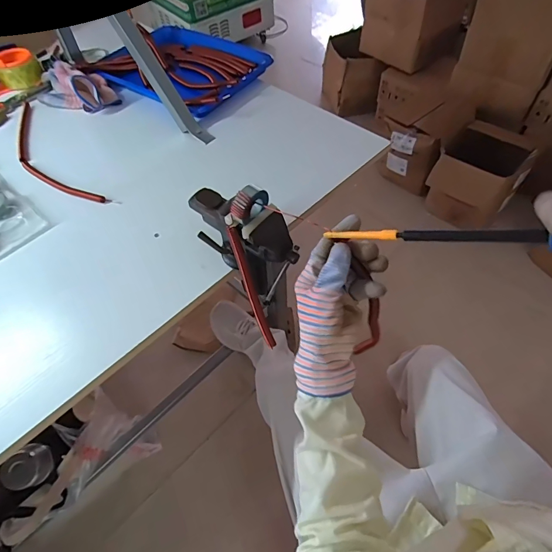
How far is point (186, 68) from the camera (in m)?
0.760
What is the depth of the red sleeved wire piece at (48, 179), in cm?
65.9
